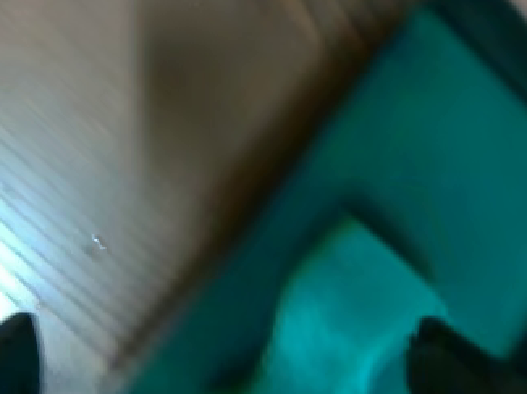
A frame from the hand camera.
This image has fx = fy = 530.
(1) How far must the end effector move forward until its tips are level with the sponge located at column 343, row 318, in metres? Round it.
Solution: 0.11 metres in the pointing direction.
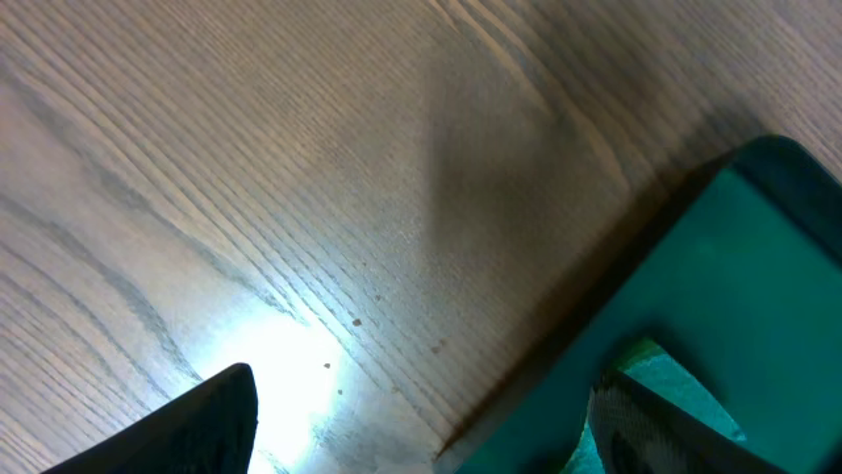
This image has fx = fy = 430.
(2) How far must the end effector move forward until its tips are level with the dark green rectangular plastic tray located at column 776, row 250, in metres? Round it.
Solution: 0.15 metres in the pointing direction.
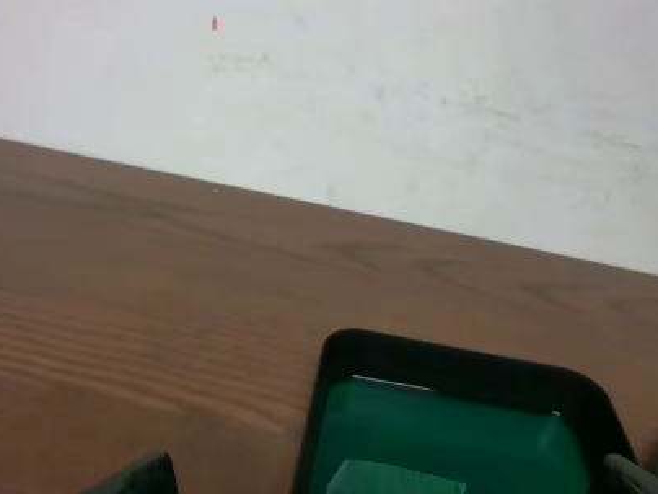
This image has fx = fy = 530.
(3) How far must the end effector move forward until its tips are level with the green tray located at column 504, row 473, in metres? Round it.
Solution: 0.17 metres in the pointing direction.
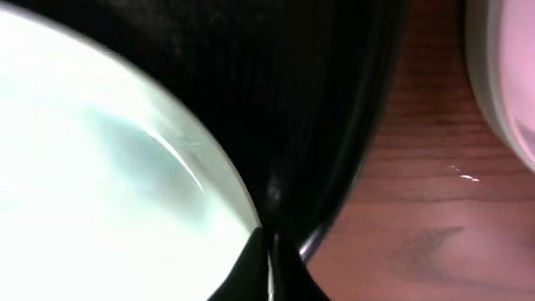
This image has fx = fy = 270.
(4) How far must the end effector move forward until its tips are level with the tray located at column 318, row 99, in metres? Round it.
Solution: 0.03 metres in the pointing direction.
